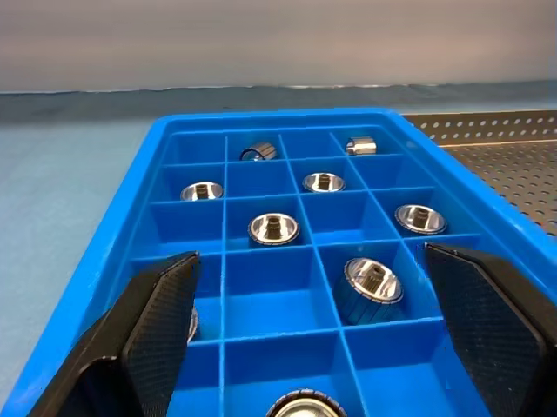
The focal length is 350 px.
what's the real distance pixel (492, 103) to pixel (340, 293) Looks like 505 mm.
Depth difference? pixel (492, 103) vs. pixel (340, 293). About 347 mm.
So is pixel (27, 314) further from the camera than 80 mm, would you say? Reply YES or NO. YES
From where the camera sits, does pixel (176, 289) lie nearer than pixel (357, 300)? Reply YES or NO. YES
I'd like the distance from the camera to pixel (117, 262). Around 163 mm.
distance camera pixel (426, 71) Around 596 mm.
